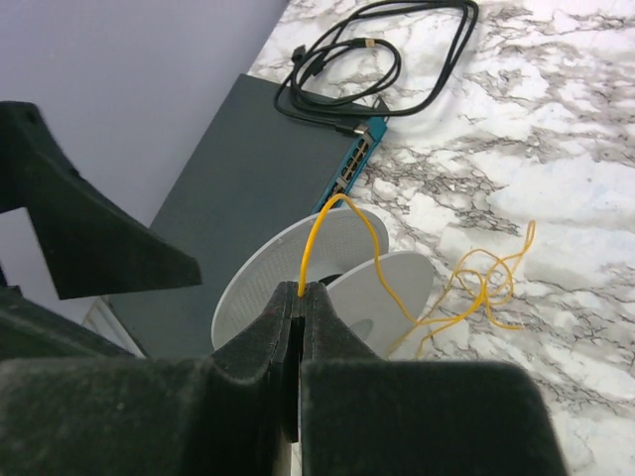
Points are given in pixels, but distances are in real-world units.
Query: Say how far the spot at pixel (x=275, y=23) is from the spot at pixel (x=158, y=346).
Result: About 24.9 inches.
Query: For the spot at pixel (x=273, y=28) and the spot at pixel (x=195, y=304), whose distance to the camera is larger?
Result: That would be the spot at pixel (x=273, y=28).
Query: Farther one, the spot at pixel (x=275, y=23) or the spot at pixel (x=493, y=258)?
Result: Probably the spot at pixel (x=275, y=23).
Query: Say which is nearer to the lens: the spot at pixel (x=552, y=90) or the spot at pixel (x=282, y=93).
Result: The spot at pixel (x=552, y=90), by the look of it.
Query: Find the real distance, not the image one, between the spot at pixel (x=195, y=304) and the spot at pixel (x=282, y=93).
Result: Roughly 12.7 inches in a straight line.
